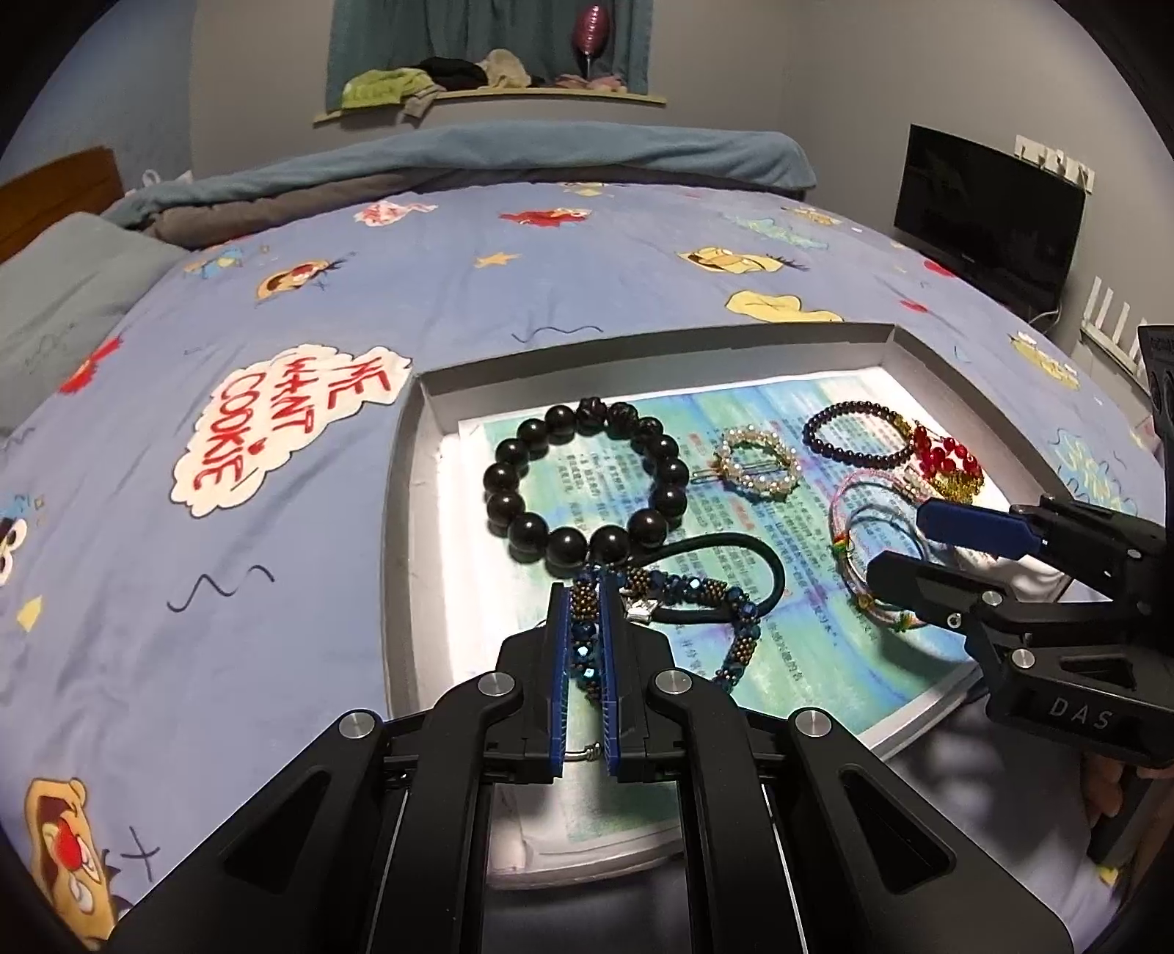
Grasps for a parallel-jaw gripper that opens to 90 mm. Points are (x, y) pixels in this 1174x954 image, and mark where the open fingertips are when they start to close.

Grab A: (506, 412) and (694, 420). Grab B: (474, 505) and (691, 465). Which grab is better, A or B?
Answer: B

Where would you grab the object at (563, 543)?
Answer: [[477, 478], [698, 480]]

